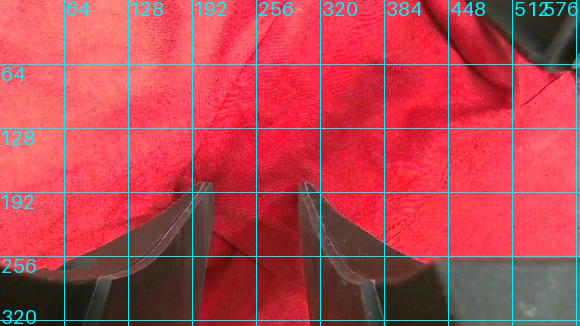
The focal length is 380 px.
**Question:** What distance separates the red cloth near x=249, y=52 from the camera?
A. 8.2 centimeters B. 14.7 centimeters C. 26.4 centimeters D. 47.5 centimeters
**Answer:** B. 14.7 centimeters

